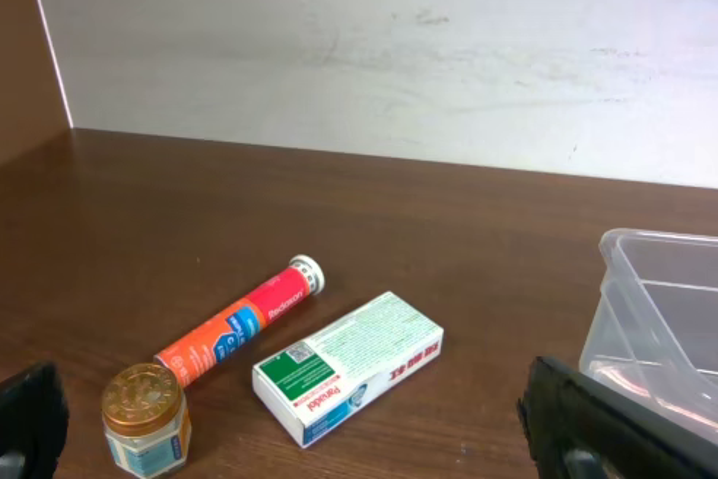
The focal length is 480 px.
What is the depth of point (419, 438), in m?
0.273
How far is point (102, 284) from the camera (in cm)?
40.3
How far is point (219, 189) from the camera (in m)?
0.554
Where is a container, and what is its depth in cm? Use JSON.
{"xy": [318, 381], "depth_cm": 27.5}
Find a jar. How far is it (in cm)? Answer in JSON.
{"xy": [146, 421], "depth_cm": 22.9}
